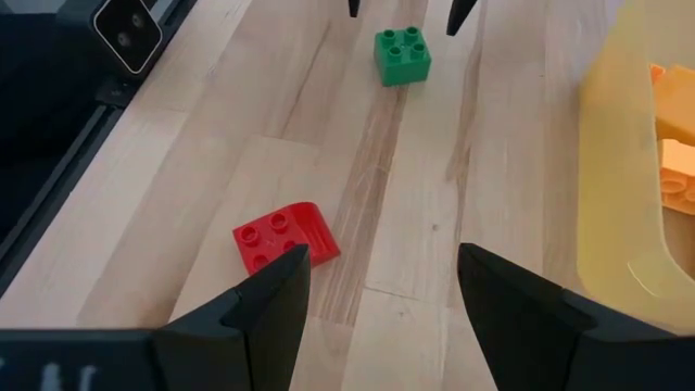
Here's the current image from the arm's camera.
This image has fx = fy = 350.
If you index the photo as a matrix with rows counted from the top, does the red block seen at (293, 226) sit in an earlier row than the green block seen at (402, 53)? no
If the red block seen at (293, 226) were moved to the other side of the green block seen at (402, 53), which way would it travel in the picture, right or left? right
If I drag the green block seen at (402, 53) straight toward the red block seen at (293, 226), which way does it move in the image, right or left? left
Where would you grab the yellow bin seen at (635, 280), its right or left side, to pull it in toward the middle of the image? left
